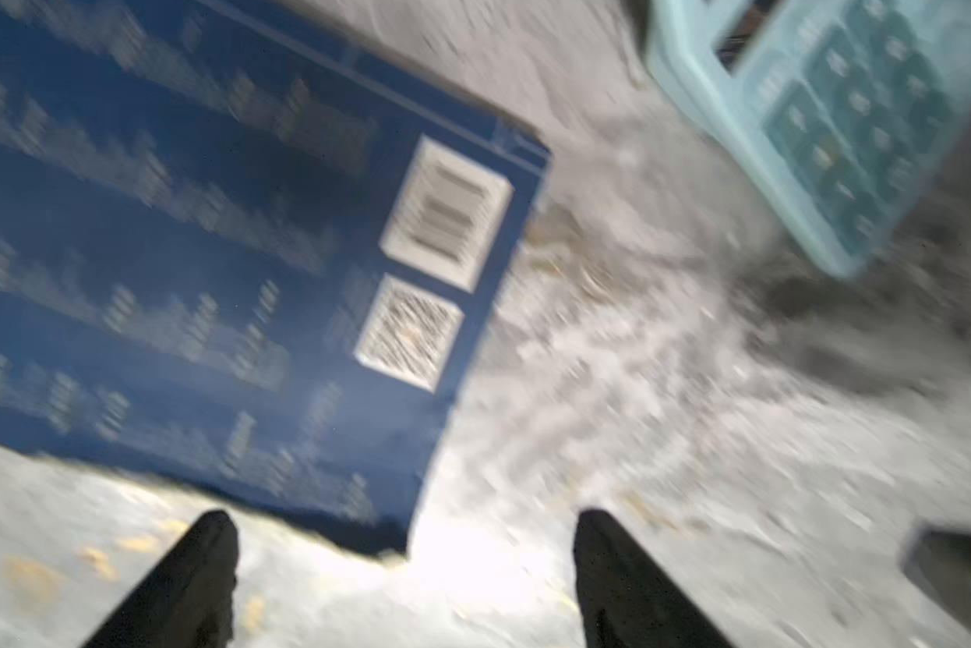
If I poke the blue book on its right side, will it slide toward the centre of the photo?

no

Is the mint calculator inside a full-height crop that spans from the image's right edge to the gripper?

yes

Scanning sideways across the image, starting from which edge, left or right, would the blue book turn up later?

right

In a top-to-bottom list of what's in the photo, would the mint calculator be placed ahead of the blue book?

yes

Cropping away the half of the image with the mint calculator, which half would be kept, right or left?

left

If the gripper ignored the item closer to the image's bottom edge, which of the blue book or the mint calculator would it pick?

the mint calculator

